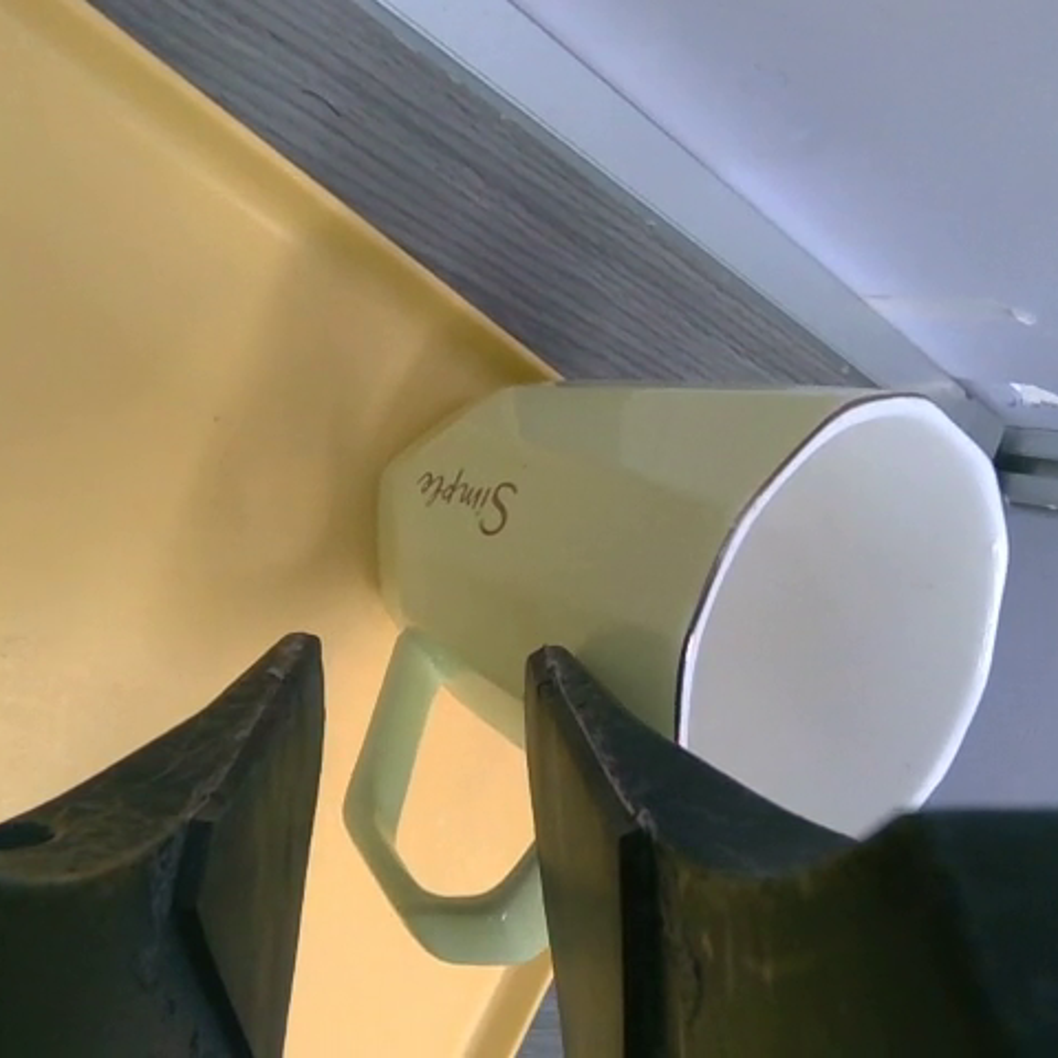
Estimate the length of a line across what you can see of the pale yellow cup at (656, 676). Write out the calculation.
Real size ~ 11.2 cm
Endpoints: (390, 670), (985, 684)
Size in the image = sqrt((985 - 390)**2 + (684 - 670)**2) = 595 px
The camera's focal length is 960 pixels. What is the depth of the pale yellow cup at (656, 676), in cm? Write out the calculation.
Depth = focal length * real size / size in the image = 960 * 11.2 / 595 = 18.1 cm
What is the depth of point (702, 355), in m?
0.278
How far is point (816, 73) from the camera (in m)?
0.224
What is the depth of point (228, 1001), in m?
0.080
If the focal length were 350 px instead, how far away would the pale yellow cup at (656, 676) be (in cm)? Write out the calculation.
Depth = focal length * real size / size in the image = 350 * 11.2 / 595 = 6.6 cm
